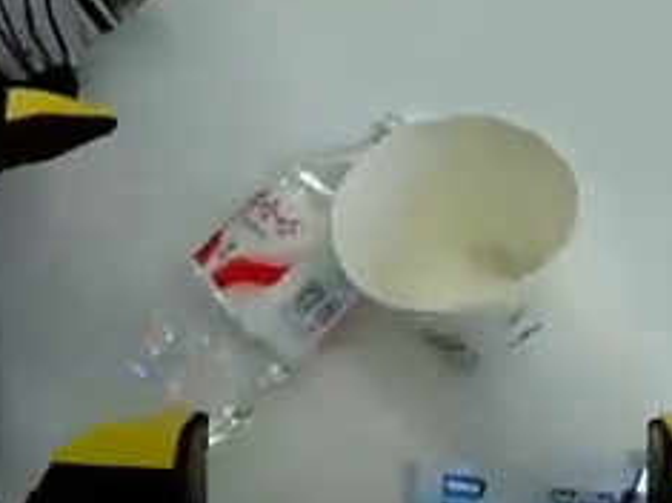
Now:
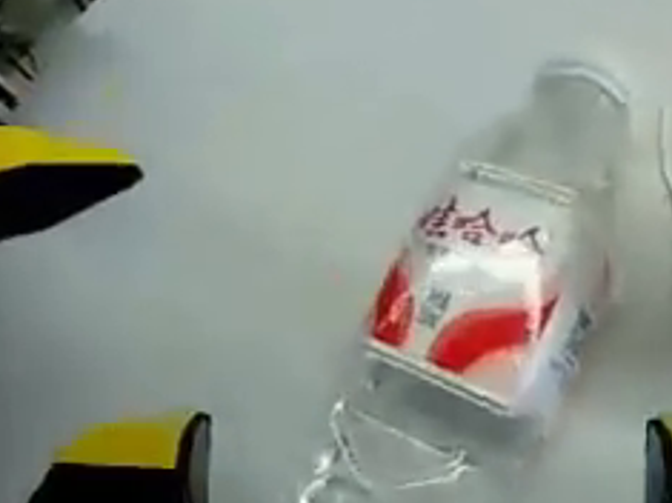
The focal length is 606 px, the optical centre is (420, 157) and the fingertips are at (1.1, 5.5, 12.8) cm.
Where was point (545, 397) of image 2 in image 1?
[281, 330]
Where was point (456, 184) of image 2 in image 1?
[277, 179]
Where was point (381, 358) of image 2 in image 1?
[196, 278]
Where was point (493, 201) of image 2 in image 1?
[288, 195]
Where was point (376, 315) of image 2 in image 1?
[202, 250]
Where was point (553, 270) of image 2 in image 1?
[297, 248]
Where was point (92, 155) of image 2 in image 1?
[89, 109]
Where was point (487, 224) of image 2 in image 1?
[274, 209]
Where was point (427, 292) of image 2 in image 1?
[226, 242]
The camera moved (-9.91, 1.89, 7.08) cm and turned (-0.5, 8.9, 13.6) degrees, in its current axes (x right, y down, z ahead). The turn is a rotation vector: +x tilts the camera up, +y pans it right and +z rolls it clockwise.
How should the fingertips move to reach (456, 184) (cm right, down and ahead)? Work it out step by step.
In image 1: (277, 179)
Lens distortion: small
Corrected for the turn = (277, 179) rotated by (0.5, -8.9, -13.6) degrees = (183, 221)
Parallax in x = 183 - 456 = -273 px
Pixels from centre = 183 - 420 = -237 px
Depth = (focal length * move right - pixels from centre * move ahead) / parallax = (606 * (-9.91) - (-237) * 7.08) / (-273) = (-6005.46 - (-1677.96)) / (-273) = -4327.5 / (-273) = 15.9 cm
Right of the camera = (x - centre x) * depth / focal length = (456 - 420) * 15.9 / 606 = 0.9 cm
Down from the camera = (y - centre y) * depth / focal length = (184 - 157) * 15.9 / 606 = 0.7 cm
From the fingertips = (right, down, depth) - fingertips = (0.9, 0.7, 15.9) - (1.1, 5.5, 12.8) = (-0.2, -4.8, 3.1) cm
If I closed now, would that point be between the fingertips? no
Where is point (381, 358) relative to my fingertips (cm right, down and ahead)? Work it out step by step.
In image 1: (196, 278)
Lens distortion: too large to triangulate
Depth by eye: about 13.6 cm
Right of the camera: about -0.9 cm
Down from the camera: about 4.7 cm
From the fingertips = (right, down, depth) - fingertips = (-0.9, 4.7, 13.6) - (1.1, 5.5, 12.8) = (-2.0, -0.8, 0.8) cm
If I closed now, would that point be between the fingertips? maybe
